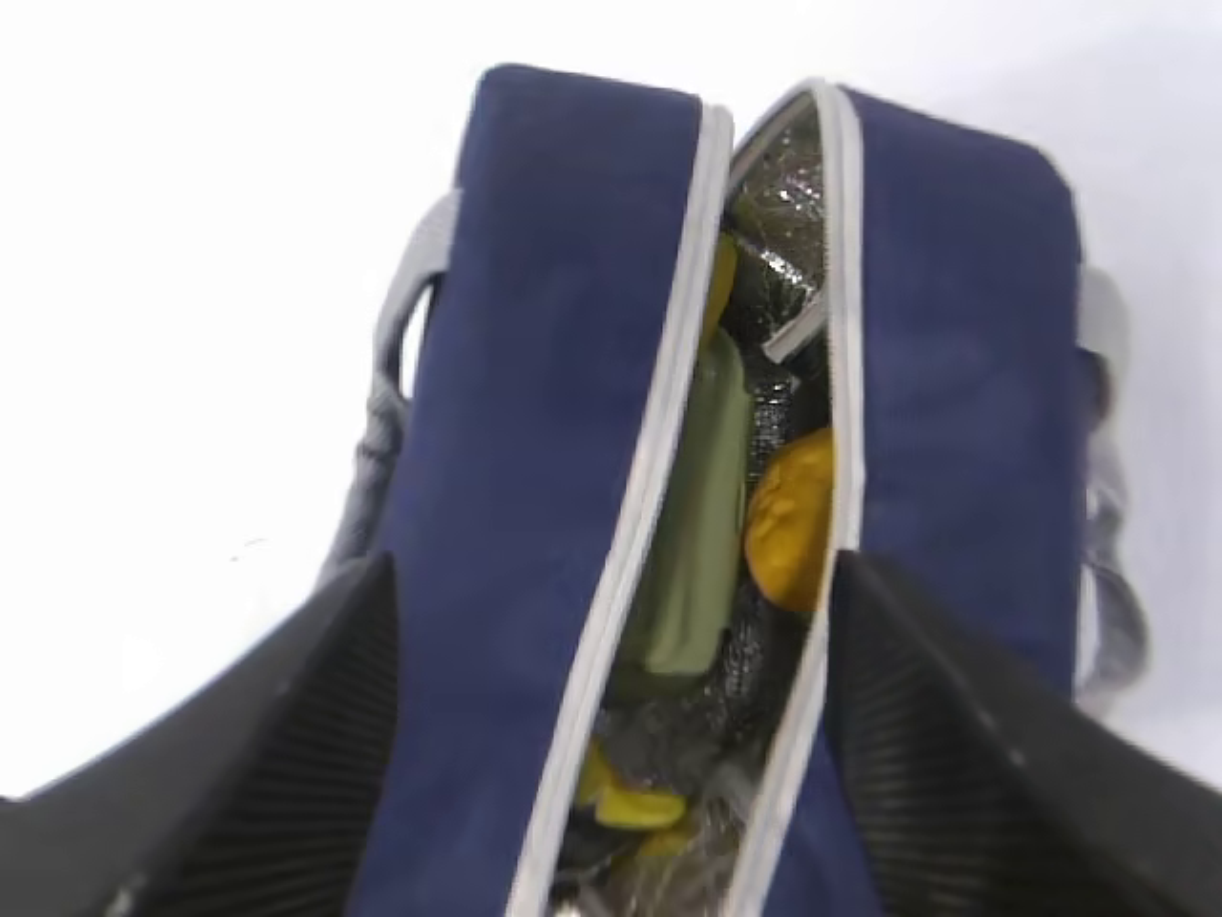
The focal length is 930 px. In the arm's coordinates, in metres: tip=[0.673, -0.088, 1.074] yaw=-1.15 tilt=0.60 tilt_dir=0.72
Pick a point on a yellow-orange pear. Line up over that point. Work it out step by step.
Yellow-orange pear: pixel (793, 522)
Where the gripper would land: (717, 579)
Offset right in the image ≈ 0.026 m
Offset up in the image ≈ 0.019 m
Image right, in the arm's axes = (cos(yaw), sin(yaw)) = (cos(-1.15), sin(-1.15)) = (0.408, -0.913)
Image up, in the arm's axes = (-sin(yaw), cos(yaw)) = (0.913, 0.408)
Move = offset right × image right + offset up × image up = 0.026 × (0.408, -0.913) + 0.019 × (0.913, 0.408) = (0.028, -0.016) m
Target = tip + move = (0.673, -0.088) + (0.028, -0.016) = (0.701, -0.104) m
Length of the move = √(0.028² + (-0.016)²) = 0.032 m
Already lined up (within 0.02 m)? 0.032 ≥ 0.02, so no
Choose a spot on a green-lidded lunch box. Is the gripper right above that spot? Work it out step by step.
Green-lidded lunch box: pixel (697, 518)
Where the gripper would land: (717, 579)
Offset right in the image ≈ -0.007 m
Offset up in the image ≈ 0.021 m
Image right, in the arm's axes = (cos(yaw), sin(yaw)) = (cos(-1.15), sin(-1.15)) = (0.408, -0.913)
Image up, in the arm's axes = (-sin(yaw), cos(yaw)) = (0.913, 0.408)
Move = offset right × image right + offset up × image up = -0.007 × (0.408, -0.913) + 0.021 × (0.913, 0.408) = (0.016, 0.015) m
Target = tip + move = (0.673, -0.088) + (0.016, 0.015) = (0.689, -0.073) m
Length of the move = √(0.016² + 0.015²) = 0.022 m
Lined up (within 0.02 m)? 0.022 ≥ 0.02, so no
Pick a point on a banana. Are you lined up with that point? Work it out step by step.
Banana: pixel (640, 805)
Where the gripper would land: (717, 579)
Offset right in the image ≈ -0.023 m
Offset up in the image ≈ -0.066 m
Image right, in the arm's axes = (cos(yaw), sin(yaw)) = (cos(-1.15), sin(-1.15)) = (0.408, -0.913)
Image up, in the arm's axes = (-sin(yaw), cos(yaw)) = (0.913, 0.408)
Move = offset right × image right + offset up × image up = -0.023 × (0.408, -0.913) + (-0.066) × (0.913, 0.408) = (-0.070, -0.006) m
Target = tip + move = (0.673, -0.088) + (-0.070, -0.006) = (0.603, -0.094) m
Length of the move = √((-0.070)² + (-0.006)²) = 0.070 m
Lined up (within 0.02 m)? 0.070 ≥ 0.02, so no
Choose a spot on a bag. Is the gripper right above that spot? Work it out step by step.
Bag: pixel (545, 383)
Where the gripper would land: (717, 579)
Offset right in the image ≈ -0.027 m
Offset up in the image ≈ 0.045 m
Image right, in the arm's axes = (cos(yaw), sin(yaw)) = (cos(-1.15), sin(-1.15)) = (0.408, -0.913)
Image up, in the arm's axes = (-sin(yaw), cos(yaw)) = (0.913, 0.408)
Move = offset right × image right + offset up × image up = -0.027 × (0.408, -0.913) + 0.045 × (0.913, 0.408) = (0.030, 0.043) m
Target = tip + move = (0.673, -0.088) + (0.030, 0.043) = (0.703, -0.045) m
Length of the move = √(0.030² + 0.043²) = 0.052 m
Lined up (within 0.02 m)? 0.052 ≥ 0.02, so no
